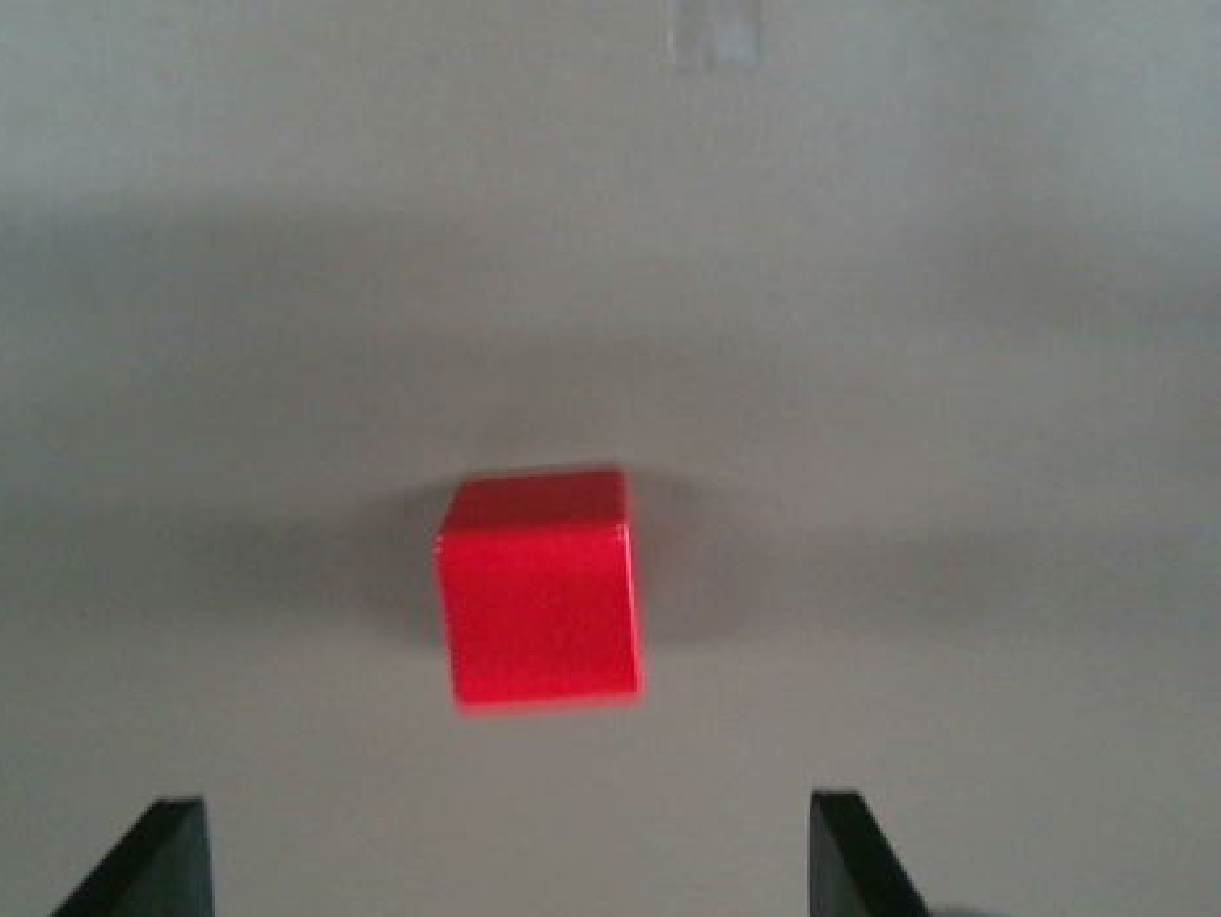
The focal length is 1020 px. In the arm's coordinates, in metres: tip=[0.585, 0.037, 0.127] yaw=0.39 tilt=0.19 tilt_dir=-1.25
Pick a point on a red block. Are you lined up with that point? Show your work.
Red block: at (533, 548)
Going straight down, the gripper lands at: (542, 575)
Offset right in the picture ≈ -0.002 m
Offset up in the picture ≈ 0.007 m
Picture right, in the arm's axes = (cos(yaw), sin(yaw)) = (cos(0.39), sin(0.39)) = (0.925, 0.380)
Picture up, in the arm's axes = (-sin(yaw), cos(yaw)) = (-0.380, 0.925)
Move = offset right × picture right + offset up × picture up = -0.002 × (0.925, 0.380) + 0.007 × (-0.380, 0.925) = (-0.005, 0.006) m
Goal = tip + move = (0.585, 0.037) + (-0.005, 0.006) = (0.580, 0.043) m
Distance to move = √((-0.005)² + 0.006²) = 0.008 m
Lined up (within 0.02 m)? 0.008 < 0.02, so yes
